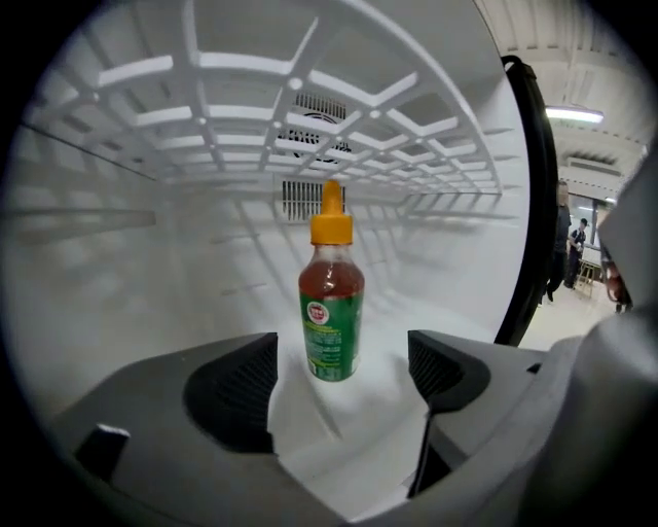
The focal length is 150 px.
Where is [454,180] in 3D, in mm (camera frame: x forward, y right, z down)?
(135, 126, -85)

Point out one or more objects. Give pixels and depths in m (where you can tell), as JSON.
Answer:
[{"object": "fridge", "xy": [123, 257]}, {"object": "wire shelf", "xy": [307, 104]}, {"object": "small bottle", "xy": [332, 292], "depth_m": 0.099}]

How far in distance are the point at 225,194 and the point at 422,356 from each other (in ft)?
0.682

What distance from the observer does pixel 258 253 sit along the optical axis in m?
0.162

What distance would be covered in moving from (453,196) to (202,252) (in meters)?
0.323

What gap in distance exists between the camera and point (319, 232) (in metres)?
0.096

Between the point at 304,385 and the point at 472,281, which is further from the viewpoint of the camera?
the point at 472,281

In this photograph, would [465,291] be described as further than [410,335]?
Yes

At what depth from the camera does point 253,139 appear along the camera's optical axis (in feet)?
0.232

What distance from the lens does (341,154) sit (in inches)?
4.05

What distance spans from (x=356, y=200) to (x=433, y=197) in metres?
0.124

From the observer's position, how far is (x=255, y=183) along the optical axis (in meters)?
0.146

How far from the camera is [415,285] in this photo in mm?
262

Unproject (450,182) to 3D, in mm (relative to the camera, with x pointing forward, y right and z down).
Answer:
(144, 127, -86)

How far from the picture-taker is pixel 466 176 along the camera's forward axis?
0.116 meters

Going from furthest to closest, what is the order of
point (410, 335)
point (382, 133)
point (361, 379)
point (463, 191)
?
point (382, 133) → point (463, 191) → point (361, 379) → point (410, 335)

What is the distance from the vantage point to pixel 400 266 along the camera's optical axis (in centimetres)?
28.5

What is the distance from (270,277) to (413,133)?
0.611 ft
